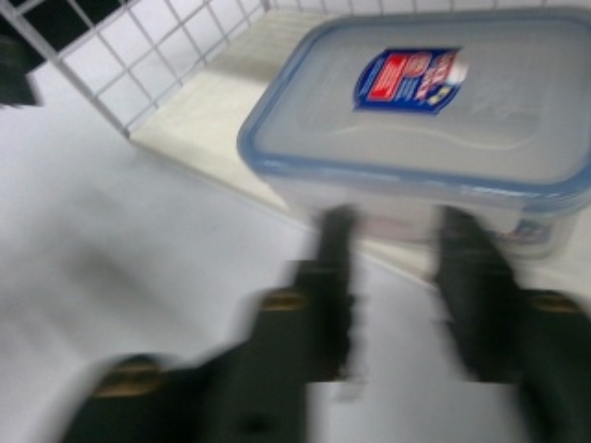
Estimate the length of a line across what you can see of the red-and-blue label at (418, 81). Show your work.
Physical span: about 3.8 cm
Endpoints: (359, 81), (462, 81)
Apparent span = 462 - 359 = 103 px
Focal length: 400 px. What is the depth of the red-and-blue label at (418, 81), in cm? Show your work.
Distance = focal length * physical span / apparent span = 400 * 3.8 / 103 = 14.8 cm
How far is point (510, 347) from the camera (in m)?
0.075
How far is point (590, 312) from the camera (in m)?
0.071
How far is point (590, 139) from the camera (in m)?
0.110
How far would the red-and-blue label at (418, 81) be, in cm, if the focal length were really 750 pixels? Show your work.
Distance = focal length * physical span / apparent span = 750 * 3.8 / 103 = 27.7 cm
